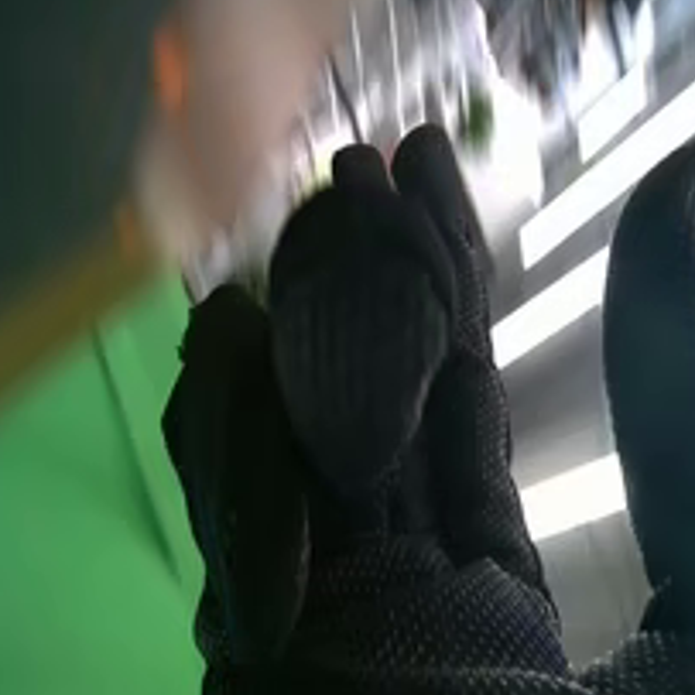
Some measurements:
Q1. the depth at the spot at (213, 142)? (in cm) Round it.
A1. Close to 37 centimetres.

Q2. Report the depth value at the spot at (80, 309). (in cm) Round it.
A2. The camera is 36 centimetres from the spot at (80, 309).

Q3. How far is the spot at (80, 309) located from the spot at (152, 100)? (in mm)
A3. 169 millimetres

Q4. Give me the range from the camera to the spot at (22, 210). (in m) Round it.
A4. About 0.23 metres from the camera.

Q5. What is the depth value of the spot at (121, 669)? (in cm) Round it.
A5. About 101 centimetres from the camera.

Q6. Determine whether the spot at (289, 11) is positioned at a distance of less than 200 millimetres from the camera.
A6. No

